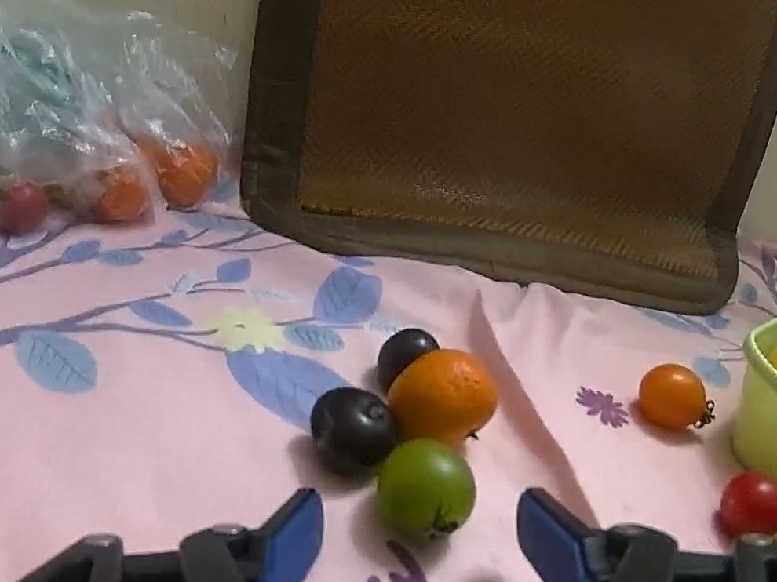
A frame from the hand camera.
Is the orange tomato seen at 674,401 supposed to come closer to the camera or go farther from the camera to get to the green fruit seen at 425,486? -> Closer
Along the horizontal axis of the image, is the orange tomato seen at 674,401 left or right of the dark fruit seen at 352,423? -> Right
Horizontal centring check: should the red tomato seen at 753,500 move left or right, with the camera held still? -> Left
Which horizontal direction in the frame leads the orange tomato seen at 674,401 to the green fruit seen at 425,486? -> Left
